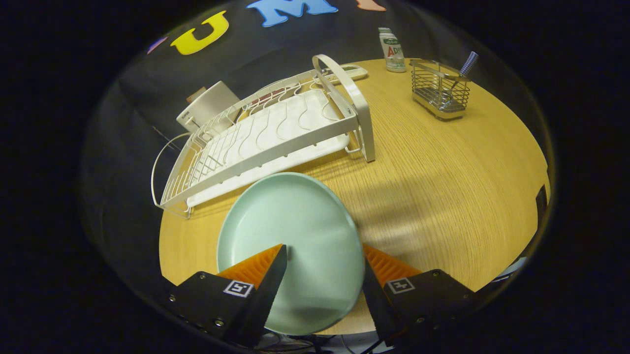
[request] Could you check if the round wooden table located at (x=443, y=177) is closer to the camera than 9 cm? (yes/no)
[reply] No
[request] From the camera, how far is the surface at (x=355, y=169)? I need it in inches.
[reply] The surface at (x=355, y=169) sits about 8.7 in away.
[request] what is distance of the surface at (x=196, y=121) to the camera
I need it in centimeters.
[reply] Close to 30.5 cm.
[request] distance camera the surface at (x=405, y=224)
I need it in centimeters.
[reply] Looks like 16.0 cm.
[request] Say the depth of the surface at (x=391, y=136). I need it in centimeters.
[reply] 23.2 cm or so.
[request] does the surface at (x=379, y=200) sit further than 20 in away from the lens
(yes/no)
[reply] No
